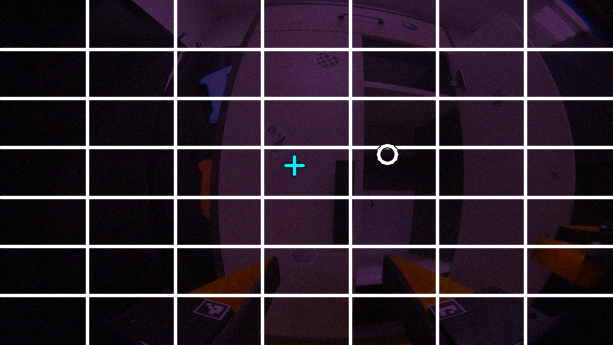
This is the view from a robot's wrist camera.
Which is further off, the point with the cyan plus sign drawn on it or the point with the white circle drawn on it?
That's the point with the white circle drawn on it.
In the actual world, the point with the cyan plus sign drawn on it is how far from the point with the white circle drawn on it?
approx 38.4cm
